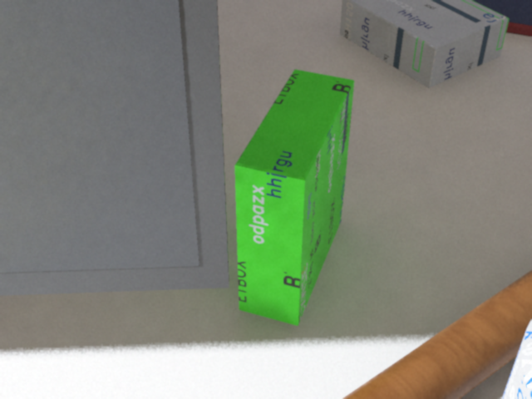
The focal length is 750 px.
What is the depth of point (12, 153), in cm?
20.3
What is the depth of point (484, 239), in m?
0.372
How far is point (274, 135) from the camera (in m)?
0.296
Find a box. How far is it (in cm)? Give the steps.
Pixel: (426, 35)
Endpoints: (355, 44), (503, 44)
Apparent span = 503 − 355 = 148 px
Actual span ≈ 9.8 cm
Depth = focal length × actual span ÷ apparent span = 750 × 9.8 ÷ 148 = 49.7 cm
